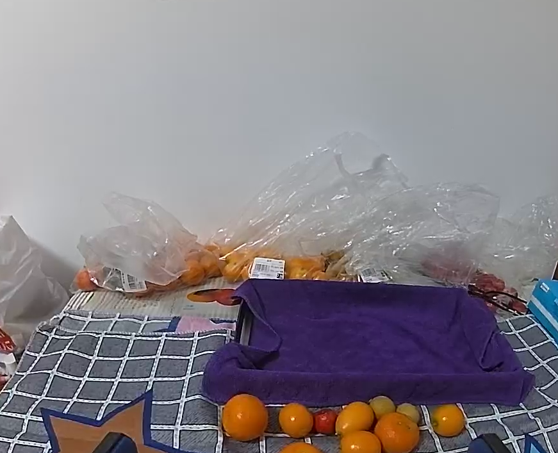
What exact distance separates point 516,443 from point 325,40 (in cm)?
61.9

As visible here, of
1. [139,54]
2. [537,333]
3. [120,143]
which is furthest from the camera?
[120,143]

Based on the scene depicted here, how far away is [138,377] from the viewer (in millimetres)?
399

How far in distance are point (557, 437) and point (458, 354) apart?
170 millimetres

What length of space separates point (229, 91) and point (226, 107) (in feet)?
0.093

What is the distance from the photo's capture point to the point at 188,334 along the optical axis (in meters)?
0.480

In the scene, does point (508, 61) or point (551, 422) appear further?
point (508, 61)

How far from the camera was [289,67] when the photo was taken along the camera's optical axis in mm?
613

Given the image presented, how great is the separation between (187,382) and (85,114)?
0.496 m

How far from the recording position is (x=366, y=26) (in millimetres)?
590

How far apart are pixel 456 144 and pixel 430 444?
20.69 inches

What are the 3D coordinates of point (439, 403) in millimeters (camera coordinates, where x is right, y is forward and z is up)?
(170, 360, -179)

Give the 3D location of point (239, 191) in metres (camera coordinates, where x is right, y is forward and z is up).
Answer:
(-0.066, 0.675, 0.061)

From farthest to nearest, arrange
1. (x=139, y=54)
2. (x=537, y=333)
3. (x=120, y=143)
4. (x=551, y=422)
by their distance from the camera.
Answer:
(x=120, y=143) > (x=139, y=54) > (x=537, y=333) > (x=551, y=422)

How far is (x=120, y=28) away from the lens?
1.885ft

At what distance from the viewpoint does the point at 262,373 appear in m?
0.363

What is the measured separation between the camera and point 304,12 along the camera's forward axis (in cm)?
58.1

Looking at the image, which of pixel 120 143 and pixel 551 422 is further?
pixel 120 143

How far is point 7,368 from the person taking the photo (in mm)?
569

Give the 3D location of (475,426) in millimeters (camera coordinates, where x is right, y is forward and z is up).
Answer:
(201, 328, -194)

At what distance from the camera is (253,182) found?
0.672 metres

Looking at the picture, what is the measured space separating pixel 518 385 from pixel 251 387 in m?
0.296

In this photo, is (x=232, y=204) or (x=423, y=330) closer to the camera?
(x=423, y=330)
